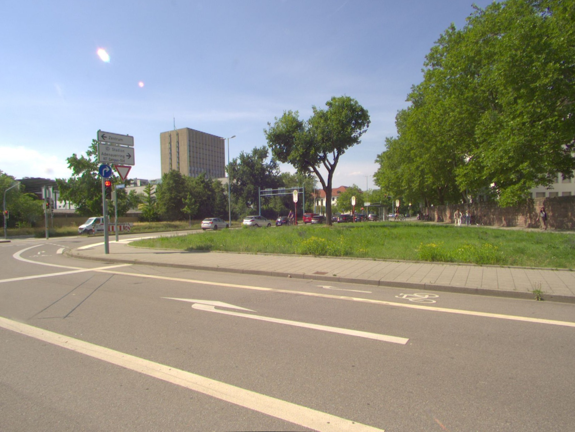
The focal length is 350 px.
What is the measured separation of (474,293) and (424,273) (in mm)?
1810

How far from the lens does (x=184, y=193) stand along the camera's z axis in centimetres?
7088

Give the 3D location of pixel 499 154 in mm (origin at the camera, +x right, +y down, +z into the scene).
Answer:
(14582, -4089, 25387)

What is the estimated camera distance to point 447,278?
8666mm

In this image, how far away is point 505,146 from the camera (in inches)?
958

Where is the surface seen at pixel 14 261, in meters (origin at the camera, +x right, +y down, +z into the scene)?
(-10.99, 1.75, 13.56)

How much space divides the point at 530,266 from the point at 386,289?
4413mm

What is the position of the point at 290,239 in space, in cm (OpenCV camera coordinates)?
(13, 104, 1619)

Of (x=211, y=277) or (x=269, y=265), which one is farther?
(x=269, y=265)

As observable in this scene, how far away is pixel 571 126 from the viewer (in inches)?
937

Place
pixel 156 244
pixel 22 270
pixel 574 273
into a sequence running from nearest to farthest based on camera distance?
pixel 574 273, pixel 22 270, pixel 156 244

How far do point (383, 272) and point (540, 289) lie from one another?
3297 millimetres

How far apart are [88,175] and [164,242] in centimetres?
4545

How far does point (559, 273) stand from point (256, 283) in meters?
7.41

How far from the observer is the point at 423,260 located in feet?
35.7

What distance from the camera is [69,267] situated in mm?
11770

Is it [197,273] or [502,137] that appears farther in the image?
[502,137]

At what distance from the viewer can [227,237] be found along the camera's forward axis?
1996cm

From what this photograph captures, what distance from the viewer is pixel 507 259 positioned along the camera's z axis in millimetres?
10184

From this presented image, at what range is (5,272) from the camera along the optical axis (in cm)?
1056

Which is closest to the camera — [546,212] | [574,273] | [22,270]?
[574,273]

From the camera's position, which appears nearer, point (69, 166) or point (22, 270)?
point (22, 270)

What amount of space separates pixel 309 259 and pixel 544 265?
254 inches
